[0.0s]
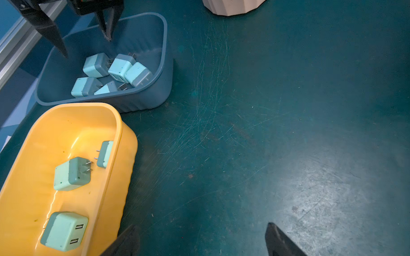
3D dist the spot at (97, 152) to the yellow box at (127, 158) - 88 millimeters.
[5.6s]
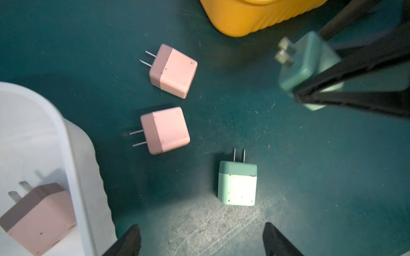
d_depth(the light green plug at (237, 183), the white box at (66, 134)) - 58 millimeters.
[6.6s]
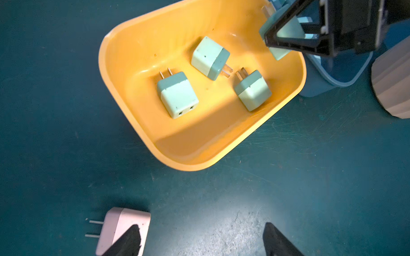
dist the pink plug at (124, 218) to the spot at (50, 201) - 85 millimeters.
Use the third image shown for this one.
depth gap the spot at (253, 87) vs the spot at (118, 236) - 83 millimeters.
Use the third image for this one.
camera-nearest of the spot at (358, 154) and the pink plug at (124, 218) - The pink plug at (124, 218).
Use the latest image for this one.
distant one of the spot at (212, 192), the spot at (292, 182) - The spot at (292, 182).
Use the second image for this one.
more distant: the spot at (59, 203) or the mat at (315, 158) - The mat at (315, 158).
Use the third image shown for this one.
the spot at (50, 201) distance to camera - 154 millimeters.
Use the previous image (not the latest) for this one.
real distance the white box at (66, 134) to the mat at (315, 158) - 282 millimeters.
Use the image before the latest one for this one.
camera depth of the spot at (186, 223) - 170 millimeters.
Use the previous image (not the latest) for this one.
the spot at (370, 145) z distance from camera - 239 millimeters.
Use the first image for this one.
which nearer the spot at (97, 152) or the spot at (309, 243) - The spot at (309, 243).
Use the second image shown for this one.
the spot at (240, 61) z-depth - 217 millimeters.
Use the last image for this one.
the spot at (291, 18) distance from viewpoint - 171 millimeters.
